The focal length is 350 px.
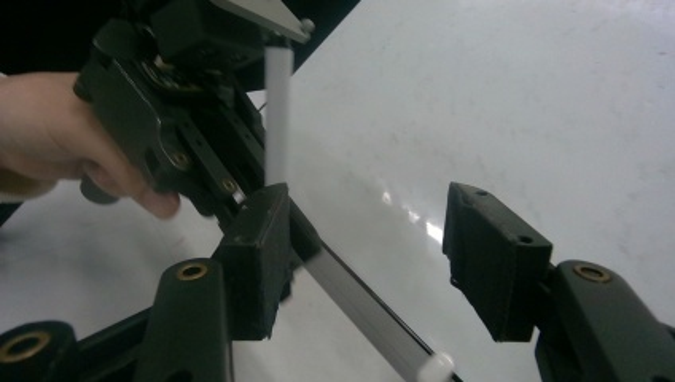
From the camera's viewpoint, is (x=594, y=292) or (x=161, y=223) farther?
(x=161, y=223)

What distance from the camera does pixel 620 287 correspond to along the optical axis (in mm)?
62

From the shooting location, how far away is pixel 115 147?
0.16m

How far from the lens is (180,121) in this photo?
14.9 centimetres

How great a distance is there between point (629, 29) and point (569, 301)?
0.881ft

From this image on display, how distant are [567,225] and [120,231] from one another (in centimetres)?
33.0

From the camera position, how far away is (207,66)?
0.16 m

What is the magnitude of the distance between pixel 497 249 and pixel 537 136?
0.19 m

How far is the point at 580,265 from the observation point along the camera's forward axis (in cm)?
6.8

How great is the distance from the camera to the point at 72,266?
0.848 feet

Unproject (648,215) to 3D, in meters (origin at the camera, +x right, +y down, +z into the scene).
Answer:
(0.167, 0.013, 0.184)

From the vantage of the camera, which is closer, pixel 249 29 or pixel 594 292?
pixel 594 292

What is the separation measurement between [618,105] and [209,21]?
24.2 centimetres

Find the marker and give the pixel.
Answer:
(279, 120)

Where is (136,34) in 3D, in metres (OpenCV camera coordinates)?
(-0.089, -0.069, 0.151)

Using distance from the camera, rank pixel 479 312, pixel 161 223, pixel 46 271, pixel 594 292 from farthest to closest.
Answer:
pixel 161 223 > pixel 46 271 > pixel 479 312 > pixel 594 292

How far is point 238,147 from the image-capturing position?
177mm

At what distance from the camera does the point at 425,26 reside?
322 mm
